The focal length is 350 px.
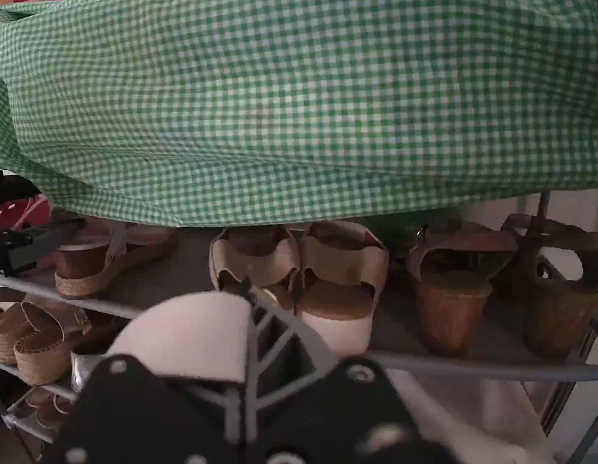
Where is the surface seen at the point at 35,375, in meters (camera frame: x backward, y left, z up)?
(-0.408, 0.358, -0.207)

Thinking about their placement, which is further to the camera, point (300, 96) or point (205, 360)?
point (300, 96)

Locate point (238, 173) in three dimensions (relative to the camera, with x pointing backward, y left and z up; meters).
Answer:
(-0.230, 0.039, 0.040)

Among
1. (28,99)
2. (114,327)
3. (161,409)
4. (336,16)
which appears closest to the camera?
(161,409)

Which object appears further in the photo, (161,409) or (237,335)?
(237,335)

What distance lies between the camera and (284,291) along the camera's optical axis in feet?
1.030

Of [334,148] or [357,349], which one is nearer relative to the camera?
[334,148]

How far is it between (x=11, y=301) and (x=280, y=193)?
50.7 cm

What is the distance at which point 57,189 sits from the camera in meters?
0.260

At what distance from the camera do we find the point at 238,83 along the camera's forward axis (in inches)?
7.46

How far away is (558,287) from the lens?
0.297 meters

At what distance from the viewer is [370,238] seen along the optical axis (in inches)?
13.66

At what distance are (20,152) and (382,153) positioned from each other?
0.978ft

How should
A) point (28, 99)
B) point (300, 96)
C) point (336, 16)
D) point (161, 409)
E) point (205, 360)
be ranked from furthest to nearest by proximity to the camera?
point (28, 99) > point (300, 96) > point (336, 16) > point (205, 360) > point (161, 409)

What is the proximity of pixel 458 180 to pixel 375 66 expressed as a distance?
7.5cm

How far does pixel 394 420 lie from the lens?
67 mm

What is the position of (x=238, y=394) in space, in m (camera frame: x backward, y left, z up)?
(-0.078, 0.013, -0.037)

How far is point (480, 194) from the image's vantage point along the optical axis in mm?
211

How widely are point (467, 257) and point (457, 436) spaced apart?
0.167m

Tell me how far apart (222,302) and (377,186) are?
0.147 metres

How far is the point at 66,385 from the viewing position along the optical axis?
427 mm

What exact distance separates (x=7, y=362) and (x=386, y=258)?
0.559 meters

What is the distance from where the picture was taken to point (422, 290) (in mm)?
309
